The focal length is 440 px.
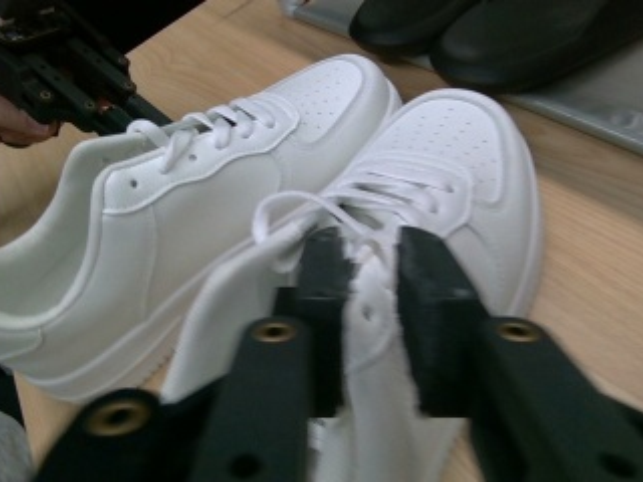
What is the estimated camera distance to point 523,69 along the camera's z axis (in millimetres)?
258

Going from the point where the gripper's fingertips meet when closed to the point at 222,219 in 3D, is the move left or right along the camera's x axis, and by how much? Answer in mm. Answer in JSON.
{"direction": "left", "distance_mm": 64}

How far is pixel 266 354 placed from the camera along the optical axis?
0.219 feet

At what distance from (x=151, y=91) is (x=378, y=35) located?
257 millimetres

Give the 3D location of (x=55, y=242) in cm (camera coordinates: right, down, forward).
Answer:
(-13.9, 0.1, 23.1)

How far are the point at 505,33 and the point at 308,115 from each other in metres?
0.14

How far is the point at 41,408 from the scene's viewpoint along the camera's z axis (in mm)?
266

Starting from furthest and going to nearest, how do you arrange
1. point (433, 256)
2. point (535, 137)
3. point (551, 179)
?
point (535, 137) → point (551, 179) → point (433, 256)

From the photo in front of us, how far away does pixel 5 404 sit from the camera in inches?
11.89

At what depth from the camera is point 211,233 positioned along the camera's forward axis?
0.23 metres

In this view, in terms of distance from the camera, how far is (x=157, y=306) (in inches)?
9.12

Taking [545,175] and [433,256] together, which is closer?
[433,256]

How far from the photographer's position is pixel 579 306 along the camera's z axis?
201mm

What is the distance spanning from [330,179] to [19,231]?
298mm

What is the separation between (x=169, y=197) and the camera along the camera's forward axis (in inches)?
8.28

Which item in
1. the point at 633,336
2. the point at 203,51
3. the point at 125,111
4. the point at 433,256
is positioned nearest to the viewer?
the point at 433,256

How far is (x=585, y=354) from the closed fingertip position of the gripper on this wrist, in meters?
0.14

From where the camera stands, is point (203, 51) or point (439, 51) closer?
point (439, 51)

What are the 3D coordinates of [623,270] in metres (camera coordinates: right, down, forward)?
(0.145, 0.014, 0.204)

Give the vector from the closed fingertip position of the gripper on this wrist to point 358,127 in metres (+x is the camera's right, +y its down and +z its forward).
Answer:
(0.010, -0.073, 0.142)

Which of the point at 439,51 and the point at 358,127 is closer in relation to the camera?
the point at 358,127

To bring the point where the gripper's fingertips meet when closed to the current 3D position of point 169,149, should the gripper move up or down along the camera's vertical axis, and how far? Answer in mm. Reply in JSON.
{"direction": "up", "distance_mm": 50}

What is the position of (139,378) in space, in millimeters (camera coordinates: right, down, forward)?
(-102, 78, 248)

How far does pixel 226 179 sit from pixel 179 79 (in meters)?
0.28

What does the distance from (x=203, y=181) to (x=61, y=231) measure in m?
0.08

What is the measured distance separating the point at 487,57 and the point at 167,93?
1.030ft

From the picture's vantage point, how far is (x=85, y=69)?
287 millimetres
